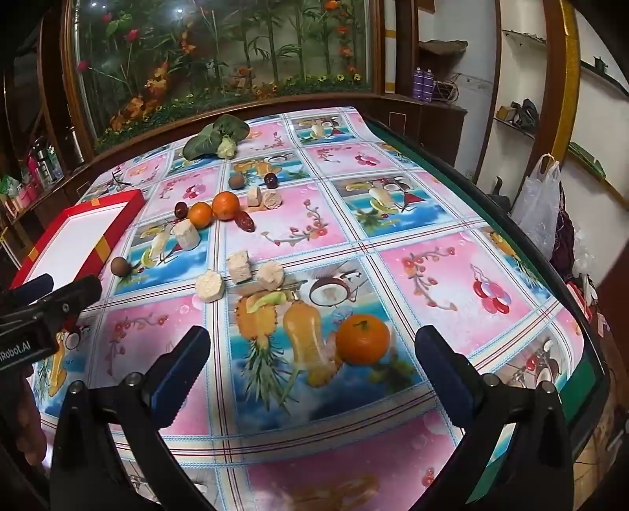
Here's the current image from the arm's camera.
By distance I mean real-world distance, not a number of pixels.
Q1. distance from the spot at column 485, row 241 to the spot at column 118, row 298?
A1. The distance is about 15.6 inches.

Q2. How far is the spot at column 355, row 409 from me, looking through this camera?
A2. I'd estimate 4.8 inches.

Q3. Give me the depth of the spot at column 118, row 298.
A3. 7.4 inches.

Q4. Give the depth of the spot at column 210, row 255 relative to the camera.
A4. Roughly 8.9 inches from the viewpoint.

Q5. How far is the spot at column 402, row 175 from where the picture was taken?
A5. Somewhere near 12.7 inches.

